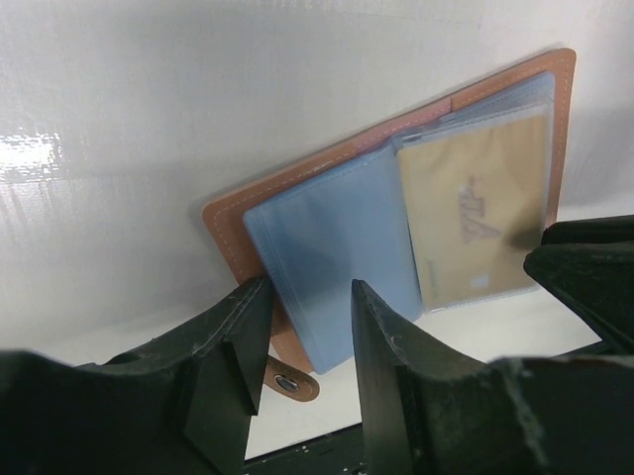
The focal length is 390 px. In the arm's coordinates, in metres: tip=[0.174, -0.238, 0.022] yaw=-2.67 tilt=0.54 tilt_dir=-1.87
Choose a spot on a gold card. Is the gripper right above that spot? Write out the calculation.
Gold card: at (474, 185)
Where the gripper would land: (305, 277)
Error right in the image ≈ 0.072 m
Error up in the image ≈ 0.029 m
Image right, in the arm's axes = (cos(yaw), sin(yaw)) = (cos(-2.67), sin(-2.67)) = (-0.891, -0.454)
Image up, in the arm's axes = (-sin(yaw), cos(yaw)) = (0.454, -0.891)
Move = error right × image right + error up × image up = 0.072 × (-0.891, -0.454) + 0.029 × (0.454, -0.891) = (-0.051, -0.059) m
New position = tip + move = (0.174, -0.238) + (-0.051, -0.059) = (0.123, -0.297) m
Length of the move = √((-0.051)² + (-0.059)²) = 0.078 m
Lined up (within 0.02 m)? 0.078 ≥ 0.02, so no
